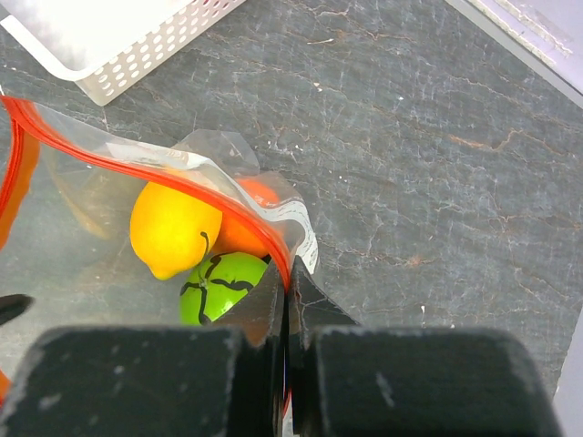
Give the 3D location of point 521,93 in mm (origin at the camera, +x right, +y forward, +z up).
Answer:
(320, 490, 176)

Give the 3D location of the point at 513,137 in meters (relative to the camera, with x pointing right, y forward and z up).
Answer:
(0.302, 0.480, 0.113)

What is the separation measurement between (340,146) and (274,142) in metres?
0.08

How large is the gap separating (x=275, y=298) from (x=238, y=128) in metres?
0.31

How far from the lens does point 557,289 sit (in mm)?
479

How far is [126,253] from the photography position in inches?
13.42

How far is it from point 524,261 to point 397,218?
19.7 cm

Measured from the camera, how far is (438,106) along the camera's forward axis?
451 millimetres

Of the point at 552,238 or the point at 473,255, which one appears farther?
the point at 552,238

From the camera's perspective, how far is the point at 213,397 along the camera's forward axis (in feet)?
0.10

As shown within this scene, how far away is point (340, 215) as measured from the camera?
403 millimetres

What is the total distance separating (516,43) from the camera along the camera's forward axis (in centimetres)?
49.3

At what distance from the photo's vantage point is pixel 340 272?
0.40 m

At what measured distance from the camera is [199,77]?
37.3 cm

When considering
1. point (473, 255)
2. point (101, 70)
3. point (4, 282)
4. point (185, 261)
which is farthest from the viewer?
point (473, 255)

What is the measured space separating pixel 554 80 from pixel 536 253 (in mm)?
254

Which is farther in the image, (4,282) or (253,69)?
(253,69)

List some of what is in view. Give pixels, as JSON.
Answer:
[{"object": "zipper", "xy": [183, 180]}]
